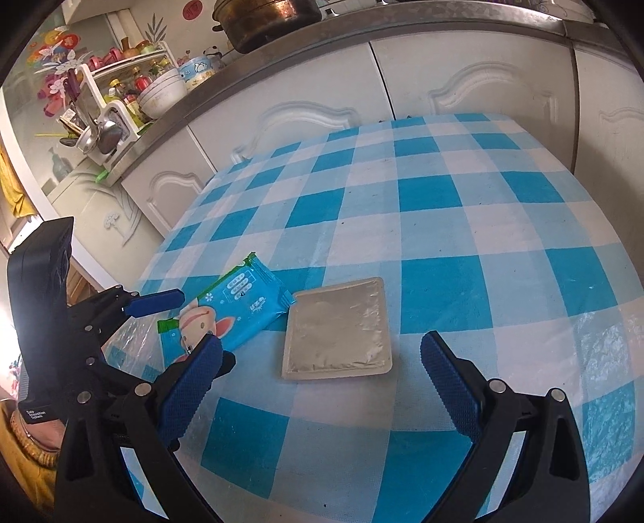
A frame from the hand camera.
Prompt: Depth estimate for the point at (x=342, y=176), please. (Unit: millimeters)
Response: About 277 mm from the camera.

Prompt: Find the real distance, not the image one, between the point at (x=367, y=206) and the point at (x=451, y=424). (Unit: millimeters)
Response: roughly 186 mm

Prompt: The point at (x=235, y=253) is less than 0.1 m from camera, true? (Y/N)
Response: N.

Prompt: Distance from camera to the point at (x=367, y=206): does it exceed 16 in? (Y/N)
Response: N.

